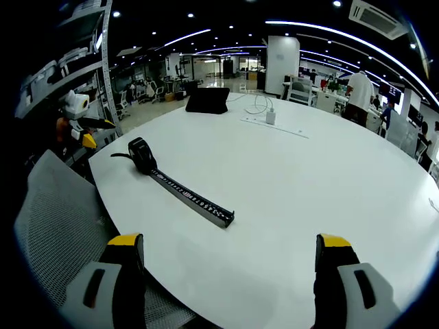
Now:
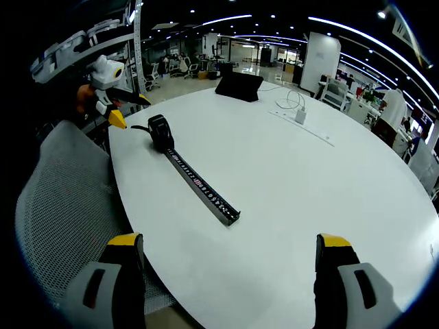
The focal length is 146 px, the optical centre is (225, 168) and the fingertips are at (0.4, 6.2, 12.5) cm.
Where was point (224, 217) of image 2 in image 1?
[220, 220]
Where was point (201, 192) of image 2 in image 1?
[192, 203]
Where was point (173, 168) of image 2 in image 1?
[161, 186]
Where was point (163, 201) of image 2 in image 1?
[157, 218]
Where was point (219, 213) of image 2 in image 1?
[214, 218]
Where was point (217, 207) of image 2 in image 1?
[211, 212]
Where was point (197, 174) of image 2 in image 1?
[185, 187]
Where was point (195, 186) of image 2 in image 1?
[185, 198]
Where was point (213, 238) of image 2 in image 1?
[210, 242]
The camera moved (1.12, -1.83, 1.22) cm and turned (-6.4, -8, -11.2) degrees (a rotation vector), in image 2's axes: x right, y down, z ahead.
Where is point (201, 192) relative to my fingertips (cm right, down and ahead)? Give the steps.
Match in image 1: (192, 203)
Lens distortion: small
Corrected for the turn = (192, 203) rotated by (6.4, 8, 11.2) degrees = (209, 181)
Parallax in y = 181 − 192 = -11 px
Pixels from centre = 181 − 168 = 13 px
Depth = (focal length × move down − pixels from centre × move ahead) ÷ parallax = (146 × (-1.83) − 13 × 1.22) ÷ (-11) = (-267.18 − 15.86) ÷ (-11) = -283.04 ÷ (-11) = 25.7 cm
Right of the camera ≈ -4.3 cm
Down from the camera ≈ 4.4 cm
Offset = (right, down, depth) − fingertips = (-4.3, 4.4, 25.7) − (0.4, 6.2, 12.5) = (-4.7, -1.8, 13.2) cm
Would the fingertips close on that exact spot? no
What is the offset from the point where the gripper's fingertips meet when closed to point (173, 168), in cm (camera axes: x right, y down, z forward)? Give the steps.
Match in image 1: (161, 186)
Lens distortion: too large to triangulate
Depth ≈ 31.4 cm
Right of the camera ≈ -11.6 cm
Down from the camera ≈ -0.1 cm
Offset = (right, down, depth) − fingertips = (-11.6, -0.1, 31.4) − (0.4, 6.2, 12.5) = (-12.0, -6.3, 18.9) cm
Would the fingertips close on that exact spot? no
